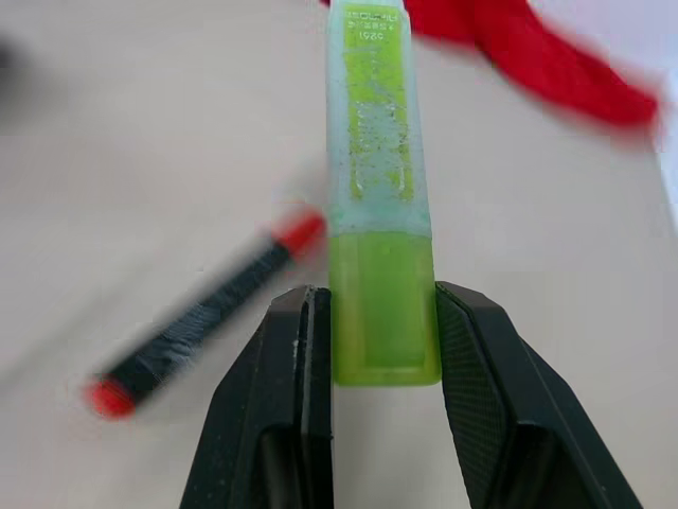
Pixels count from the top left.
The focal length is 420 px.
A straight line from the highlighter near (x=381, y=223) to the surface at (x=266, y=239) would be 11.4 centimetres long.
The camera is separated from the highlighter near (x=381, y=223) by 9.6 centimetres.
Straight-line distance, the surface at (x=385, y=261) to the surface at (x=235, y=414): 4.6 centimetres.
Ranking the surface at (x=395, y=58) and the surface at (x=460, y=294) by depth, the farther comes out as the surface at (x=395, y=58).
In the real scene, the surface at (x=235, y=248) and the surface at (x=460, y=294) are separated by 13.2 centimetres, point to point.
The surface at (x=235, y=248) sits 19.5 centimetres from the camera.
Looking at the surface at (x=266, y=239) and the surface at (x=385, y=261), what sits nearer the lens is the surface at (x=385, y=261).
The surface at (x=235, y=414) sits 6.1 centimetres from the camera.
